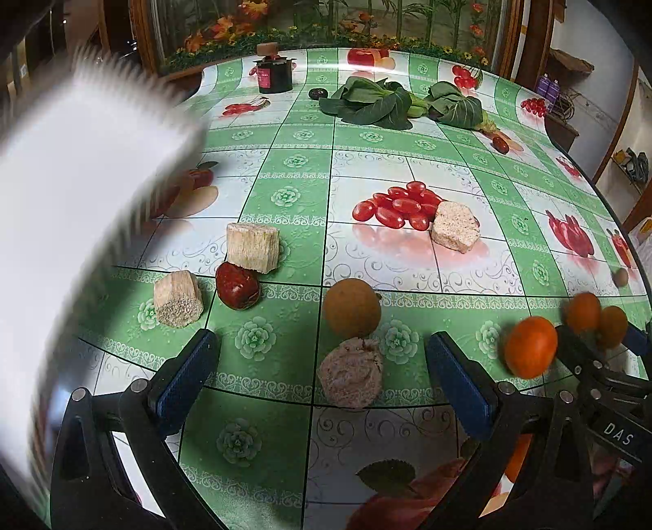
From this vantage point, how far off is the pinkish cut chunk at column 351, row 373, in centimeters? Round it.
9 centimeters

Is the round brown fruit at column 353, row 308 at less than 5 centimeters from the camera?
no

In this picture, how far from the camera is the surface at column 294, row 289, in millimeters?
132 millimeters

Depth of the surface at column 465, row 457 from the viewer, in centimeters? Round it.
8 centimeters

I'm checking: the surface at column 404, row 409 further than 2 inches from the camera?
yes

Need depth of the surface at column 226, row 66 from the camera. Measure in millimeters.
378 millimeters

